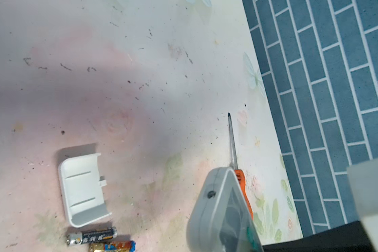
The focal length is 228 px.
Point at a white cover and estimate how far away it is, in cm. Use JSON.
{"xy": [82, 189], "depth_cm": 20.9}
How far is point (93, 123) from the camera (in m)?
0.232
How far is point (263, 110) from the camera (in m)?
0.553
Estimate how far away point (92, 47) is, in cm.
24.7
